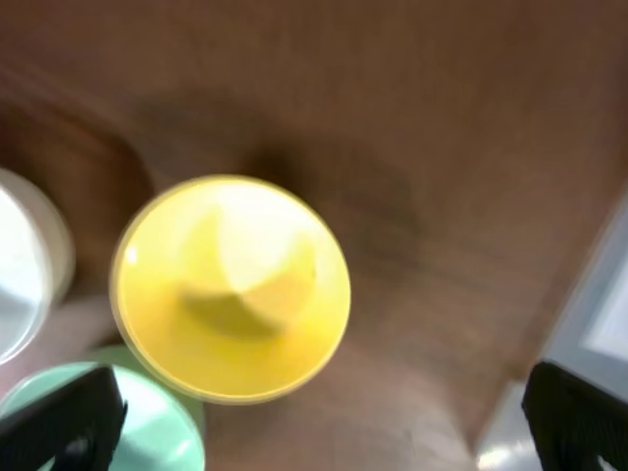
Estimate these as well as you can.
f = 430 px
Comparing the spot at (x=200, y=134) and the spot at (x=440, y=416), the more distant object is the spot at (x=440, y=416).
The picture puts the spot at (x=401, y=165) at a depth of 243 mm.
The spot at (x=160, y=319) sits 241 mm from the camera.
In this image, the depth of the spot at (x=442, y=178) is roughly 244 mm.
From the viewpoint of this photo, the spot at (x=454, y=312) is 263 mm away.
